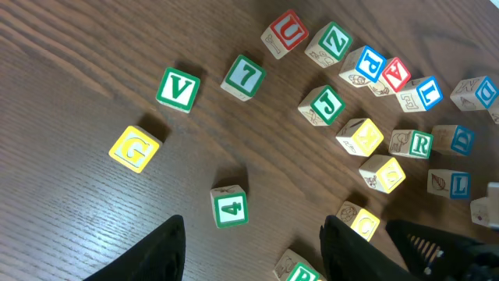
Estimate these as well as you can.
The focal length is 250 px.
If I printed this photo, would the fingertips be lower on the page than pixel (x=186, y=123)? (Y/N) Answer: Y
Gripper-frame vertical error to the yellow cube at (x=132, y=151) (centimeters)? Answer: down by 3 centimeters
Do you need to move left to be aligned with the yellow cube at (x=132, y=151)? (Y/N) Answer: Y
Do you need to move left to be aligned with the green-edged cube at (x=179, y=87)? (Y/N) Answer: Y
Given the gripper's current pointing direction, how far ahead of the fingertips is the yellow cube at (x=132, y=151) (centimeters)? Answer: 11 centimeters
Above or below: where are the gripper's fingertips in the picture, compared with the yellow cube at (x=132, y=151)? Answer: below
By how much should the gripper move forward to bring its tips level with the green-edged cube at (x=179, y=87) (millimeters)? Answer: 144 millimeters
